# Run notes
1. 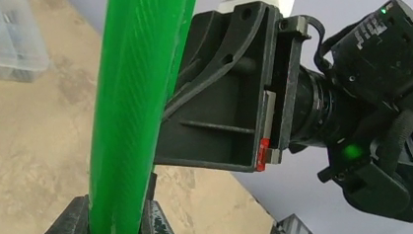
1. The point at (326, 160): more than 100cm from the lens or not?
no
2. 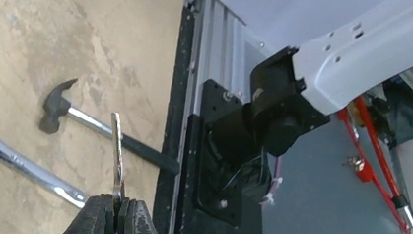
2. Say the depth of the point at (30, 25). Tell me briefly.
About 42.1cm.
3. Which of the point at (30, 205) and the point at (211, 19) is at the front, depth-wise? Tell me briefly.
the point at (30, 205)
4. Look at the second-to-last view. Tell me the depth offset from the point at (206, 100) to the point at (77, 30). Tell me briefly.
46.2cm farther.
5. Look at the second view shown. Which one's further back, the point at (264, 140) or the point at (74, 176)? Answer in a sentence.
The point at (264, 140) is the farther one.
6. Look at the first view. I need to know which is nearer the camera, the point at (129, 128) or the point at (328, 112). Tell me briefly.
The point at (129, 128), I think.
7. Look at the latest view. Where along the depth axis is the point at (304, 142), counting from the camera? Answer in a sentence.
It's 72.2cm away.
